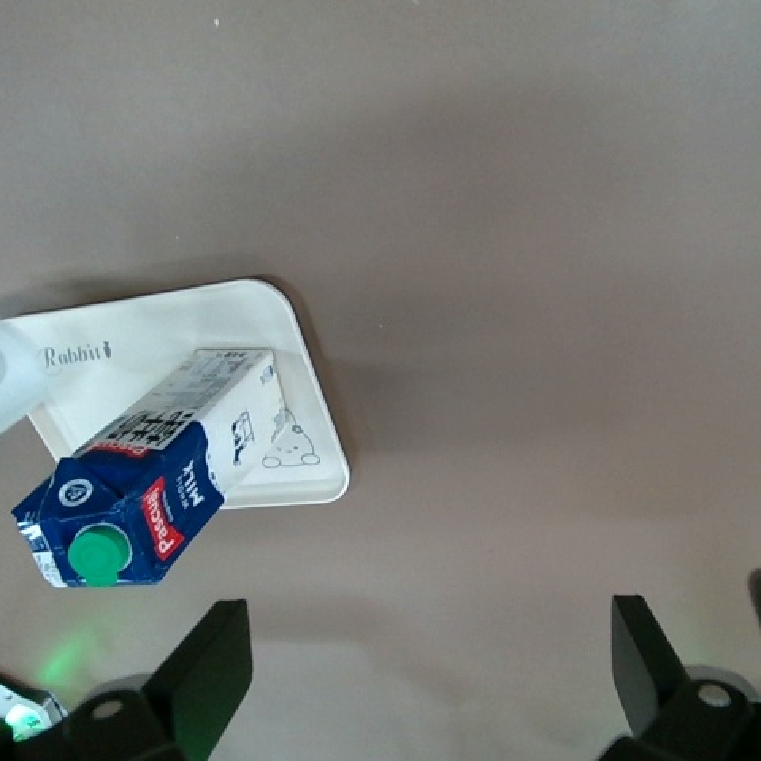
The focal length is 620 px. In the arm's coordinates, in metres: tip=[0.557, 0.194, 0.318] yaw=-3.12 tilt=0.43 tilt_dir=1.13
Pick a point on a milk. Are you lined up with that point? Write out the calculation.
Milk: at (157, 468)
Where the gripper would land: (539, 256)
Offset right in the picture ≈ -0.217 m
Offset up in the picture ≈ -0.094 m
Picture right, in the arm's axes = (cos(yaw), sin(yaw)) = (cos(-3.12), sin(-3.12)) = (-1.000, -0.022)
Picture up, in the arm's axes = (-sin(yaw), cos(yaw)) = (0.022, -1.000)
Move = offset right × picture right + offset up × picture up = -0.217 × (-1.000, -0.022) + (-0.094) × (0.022, -1.000) = (0.215, 0.099) m
Goal = tip + move = (0.557, 0.194) + (0.215, 0.099) = (0.772, 0.293) m
Distance to move = √(0.215² + 0.099²) = 0.237 m
Lined up (within 0.02 m)? 0.237 ≥ 0.02, so no
